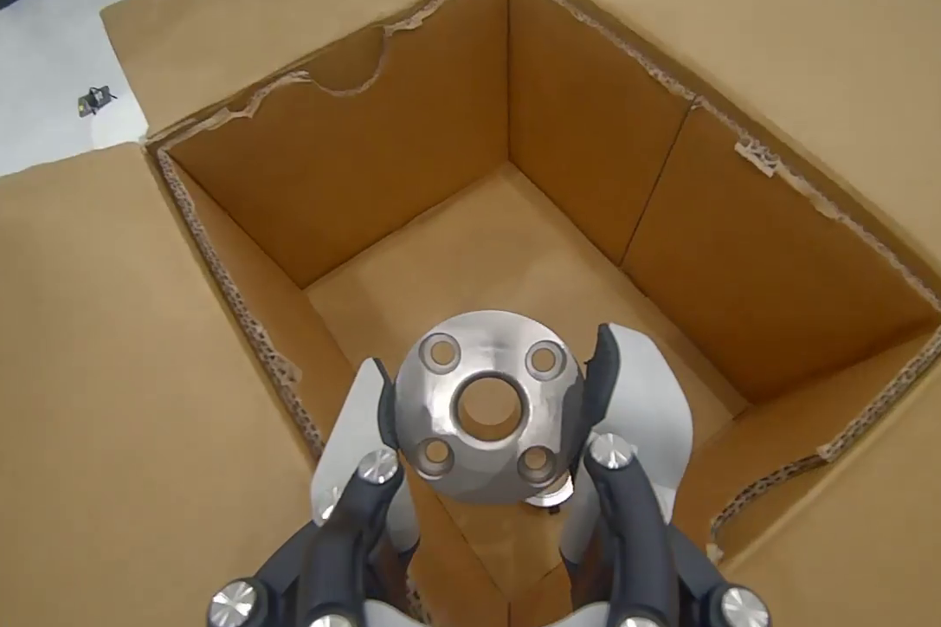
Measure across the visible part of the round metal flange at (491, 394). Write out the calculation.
Actual span ≈ 5.5 cm
Edge pixels: (491, 310), (491, 504)
Span in pixels = 504 - 310 = 194 px
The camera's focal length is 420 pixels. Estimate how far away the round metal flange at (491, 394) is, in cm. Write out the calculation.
Depth = focal length × actual span / span in pixels = 420 × 5.5 / 194 = 11.9 cm
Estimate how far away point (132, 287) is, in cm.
15.5
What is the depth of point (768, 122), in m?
0.173
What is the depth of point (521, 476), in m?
0.116
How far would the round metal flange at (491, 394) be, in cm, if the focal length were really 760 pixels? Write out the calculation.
Depth = focal length × actual span / span in pixels = 760 × 5.5 / 194 = 21.5 cm
